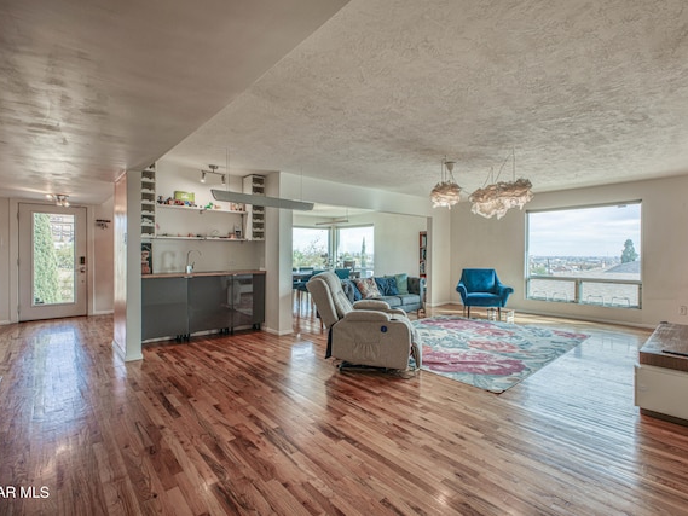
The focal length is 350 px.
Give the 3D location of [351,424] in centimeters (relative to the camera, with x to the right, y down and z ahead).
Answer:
(6, 127, 267)

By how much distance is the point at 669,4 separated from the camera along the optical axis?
1800 mm

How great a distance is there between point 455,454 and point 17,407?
11.5 feet

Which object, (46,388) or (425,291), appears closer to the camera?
(46,388)

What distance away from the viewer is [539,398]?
10.2ft

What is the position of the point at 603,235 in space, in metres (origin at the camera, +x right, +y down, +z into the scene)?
(4.96, -0.44, 6.55)

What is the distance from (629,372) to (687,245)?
135 inches

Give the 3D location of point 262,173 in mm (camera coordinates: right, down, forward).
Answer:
(-1359, -1424, 5912)

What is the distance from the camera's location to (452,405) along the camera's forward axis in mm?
2979

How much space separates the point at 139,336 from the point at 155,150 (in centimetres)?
233

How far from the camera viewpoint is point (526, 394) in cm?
320

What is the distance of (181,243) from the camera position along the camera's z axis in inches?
220

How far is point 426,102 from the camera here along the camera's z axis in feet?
9.86

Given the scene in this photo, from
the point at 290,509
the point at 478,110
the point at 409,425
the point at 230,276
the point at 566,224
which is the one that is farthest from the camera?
the point at 566,224

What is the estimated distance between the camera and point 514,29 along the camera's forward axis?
2.01m

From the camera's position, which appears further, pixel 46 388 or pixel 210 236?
pixel 210 236

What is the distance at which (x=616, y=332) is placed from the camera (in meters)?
5.61

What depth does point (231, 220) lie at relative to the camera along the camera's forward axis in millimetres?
6058

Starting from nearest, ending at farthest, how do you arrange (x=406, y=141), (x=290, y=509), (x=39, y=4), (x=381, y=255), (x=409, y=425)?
(x=39, y=4) < (x=290, y=509) < (x=409, y=425) < (x=406, y=141) < (x=381, y=255)

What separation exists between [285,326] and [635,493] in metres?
4.56

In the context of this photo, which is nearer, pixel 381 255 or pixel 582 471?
pixel 582 471

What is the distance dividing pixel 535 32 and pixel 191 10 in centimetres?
188

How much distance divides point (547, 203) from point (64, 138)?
25.7 feet
